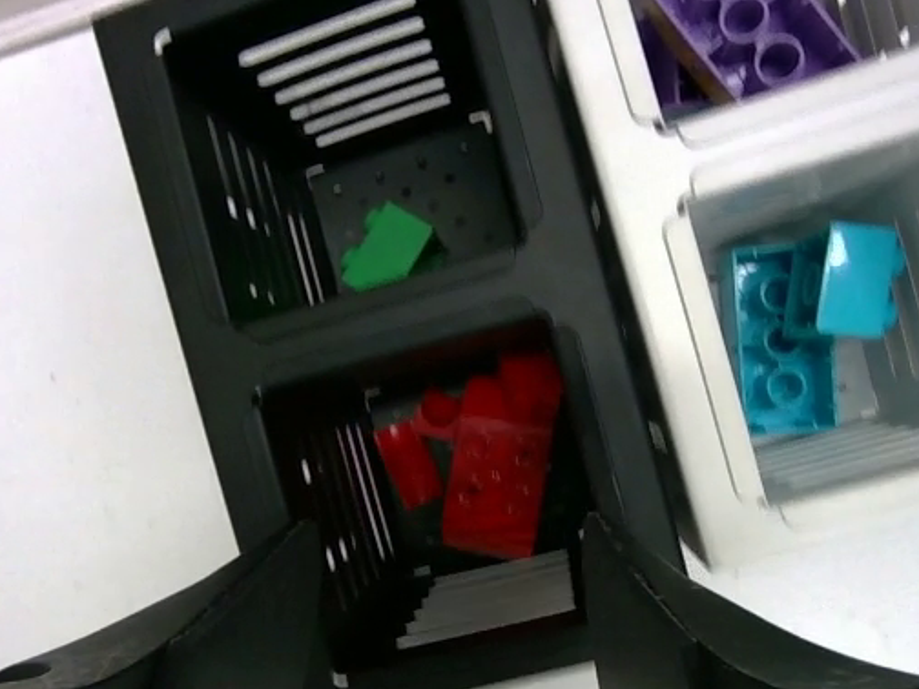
Input: Which side, left or right, should the arm veer to avoid clipping the black container near (199, 215)? Format: JSON
Output: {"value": "right"}
Input: Would panning the wrist camera slightly left bring the black container near (199, 215) nearer the image centre? Format: JSON
Output: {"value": "yes"}
Input: Which direction, right or left, would you tug the white container near (691, 197) to get it nearer the middle of the image? Format: JSON
Output: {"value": "left"}
